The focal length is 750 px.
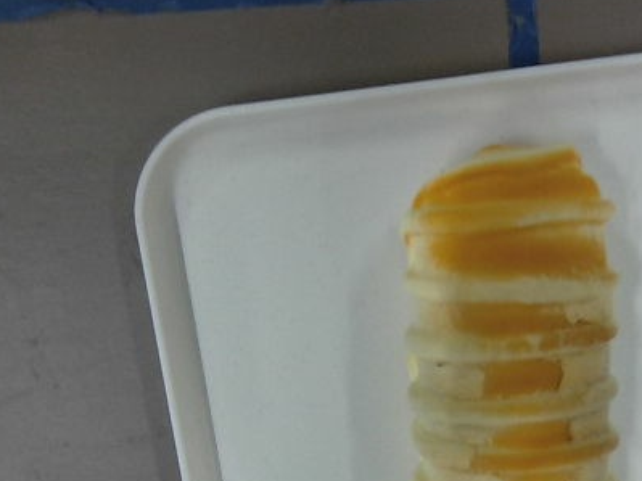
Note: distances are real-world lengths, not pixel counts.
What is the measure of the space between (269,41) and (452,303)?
10.6 centimetres

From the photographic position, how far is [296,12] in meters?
0.252

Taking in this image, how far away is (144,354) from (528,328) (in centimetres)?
13.3

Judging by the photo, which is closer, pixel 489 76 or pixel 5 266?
pixel 489 76

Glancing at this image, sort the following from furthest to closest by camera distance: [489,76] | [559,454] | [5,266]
[5,266] > [489,76] > [559,454]

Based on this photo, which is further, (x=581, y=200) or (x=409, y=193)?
(x=409, y=193)

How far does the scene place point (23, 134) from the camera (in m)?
0.262

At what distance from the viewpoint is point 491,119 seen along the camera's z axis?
247 millimetres

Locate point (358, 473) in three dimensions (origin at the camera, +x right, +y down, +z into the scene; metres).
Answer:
(0.013, 0.083, 0.260)

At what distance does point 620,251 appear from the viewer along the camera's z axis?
24.8cm

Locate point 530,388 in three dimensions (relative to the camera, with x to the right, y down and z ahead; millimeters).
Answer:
(61, 43, 211)

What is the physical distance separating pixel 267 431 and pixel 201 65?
0.413 ft

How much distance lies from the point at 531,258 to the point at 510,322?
2.0cm

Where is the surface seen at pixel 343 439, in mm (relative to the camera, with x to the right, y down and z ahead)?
(8, 70, 260)

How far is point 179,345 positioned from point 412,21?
13.3 centimetres

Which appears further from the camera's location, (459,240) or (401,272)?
(401,272)

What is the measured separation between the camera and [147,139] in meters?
0.259

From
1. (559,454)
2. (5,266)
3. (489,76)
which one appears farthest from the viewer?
(5,266)

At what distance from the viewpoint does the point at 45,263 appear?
0.265 m

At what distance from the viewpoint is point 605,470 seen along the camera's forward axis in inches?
8.79

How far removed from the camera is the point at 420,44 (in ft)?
0.818

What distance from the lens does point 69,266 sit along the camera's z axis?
26.4 centimetres

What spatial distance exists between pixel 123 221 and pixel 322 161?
70 millimetres
